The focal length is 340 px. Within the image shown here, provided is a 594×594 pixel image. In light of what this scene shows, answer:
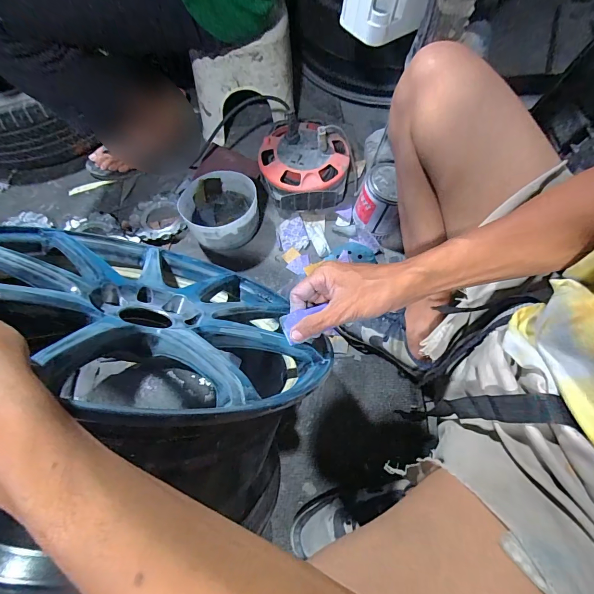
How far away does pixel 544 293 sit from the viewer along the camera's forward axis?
1.103ft

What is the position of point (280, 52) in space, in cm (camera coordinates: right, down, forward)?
(-3.4, -50.7, 70.4)

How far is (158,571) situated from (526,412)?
0.290 meters

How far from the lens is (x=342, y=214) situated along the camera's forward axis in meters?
0.763

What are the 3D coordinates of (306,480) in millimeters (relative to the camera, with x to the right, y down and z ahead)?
(16, 309, 571)

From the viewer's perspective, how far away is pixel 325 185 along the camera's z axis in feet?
2.382

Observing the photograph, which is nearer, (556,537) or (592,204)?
(556,537)

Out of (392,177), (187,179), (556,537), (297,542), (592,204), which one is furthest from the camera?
(187,179)

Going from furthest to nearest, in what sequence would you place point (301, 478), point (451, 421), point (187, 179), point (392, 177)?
point (187, 179)
point (392, 177)
point (301, 478)
point (451, 421)

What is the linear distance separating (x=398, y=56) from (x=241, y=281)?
672 mm

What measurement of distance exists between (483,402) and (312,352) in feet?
0.568

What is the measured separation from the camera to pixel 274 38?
679mm

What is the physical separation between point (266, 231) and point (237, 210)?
0.255 ft

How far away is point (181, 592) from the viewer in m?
0.122

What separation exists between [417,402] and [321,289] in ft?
1.170

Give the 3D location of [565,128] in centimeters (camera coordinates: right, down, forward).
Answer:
(47.0, -29.6, 59.5)

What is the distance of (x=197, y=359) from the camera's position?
0.964 ft

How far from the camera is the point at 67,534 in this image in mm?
123

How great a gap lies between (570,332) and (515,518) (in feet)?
0.480

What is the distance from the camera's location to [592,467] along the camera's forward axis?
0.256 metres

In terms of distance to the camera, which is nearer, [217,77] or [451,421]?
[451,421]

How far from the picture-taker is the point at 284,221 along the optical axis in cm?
77.5

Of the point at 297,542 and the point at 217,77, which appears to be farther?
the point at 217,77
